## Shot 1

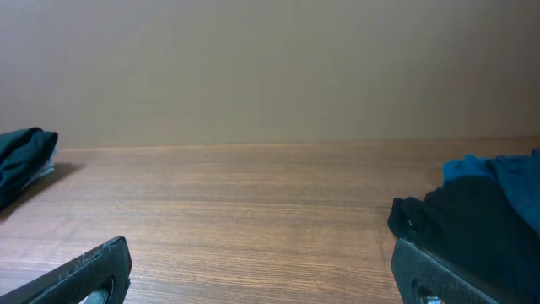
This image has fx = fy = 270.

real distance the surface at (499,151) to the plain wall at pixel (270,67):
460 millimeters
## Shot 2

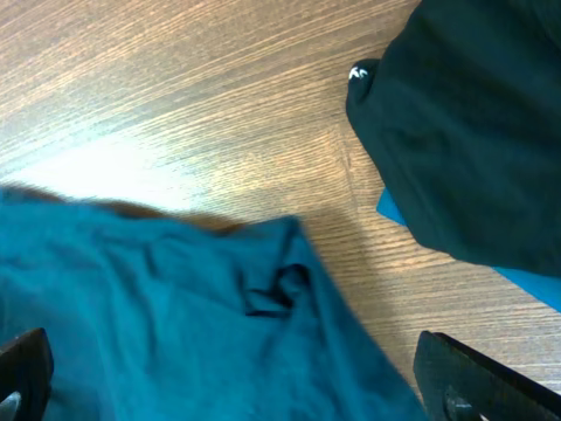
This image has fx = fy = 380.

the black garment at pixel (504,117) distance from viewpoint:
206 millimeters
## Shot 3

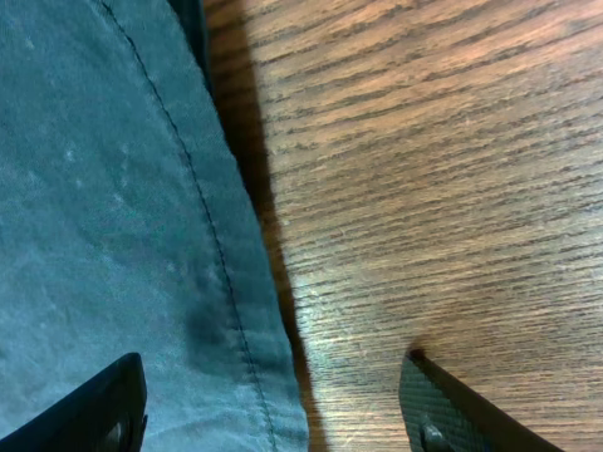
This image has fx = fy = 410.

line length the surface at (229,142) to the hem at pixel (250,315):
41 millimeters
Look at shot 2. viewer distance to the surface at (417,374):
100 millimeters
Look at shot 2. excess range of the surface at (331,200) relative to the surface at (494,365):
176 millimeters
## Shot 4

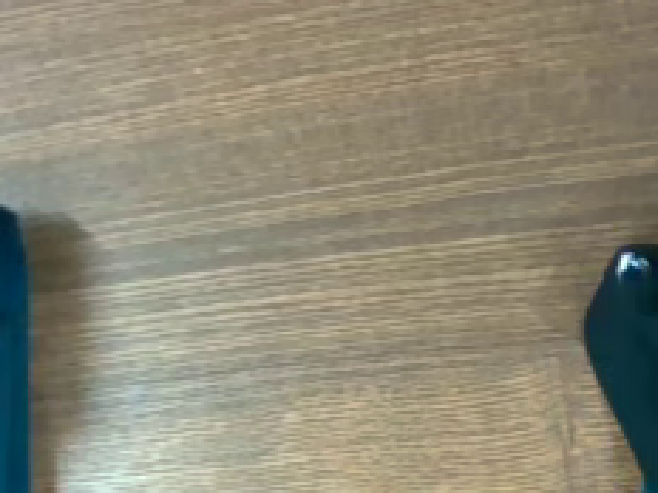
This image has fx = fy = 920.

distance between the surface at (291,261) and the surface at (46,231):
94 millimeters
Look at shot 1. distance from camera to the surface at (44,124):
712 millimeters
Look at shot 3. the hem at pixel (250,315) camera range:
97 millimeters
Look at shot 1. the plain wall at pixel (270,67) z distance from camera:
559 millimeters
